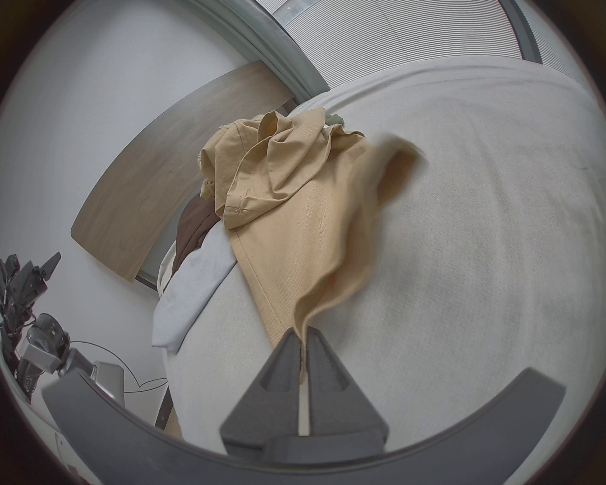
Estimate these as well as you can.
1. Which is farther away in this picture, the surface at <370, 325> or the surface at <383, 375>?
The farther one is the surface at <370, 325>.
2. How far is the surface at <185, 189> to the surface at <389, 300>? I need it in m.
They're about 0.849 m apart.
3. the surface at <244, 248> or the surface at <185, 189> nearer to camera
Pretty sure it's the surface at <244, 248>.
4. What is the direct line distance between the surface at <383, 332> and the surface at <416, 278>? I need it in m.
roughly 0.038 m
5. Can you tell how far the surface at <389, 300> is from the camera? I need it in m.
Close to 0.091 m.
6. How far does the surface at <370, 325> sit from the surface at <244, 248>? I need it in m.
It's about 0.136 m.
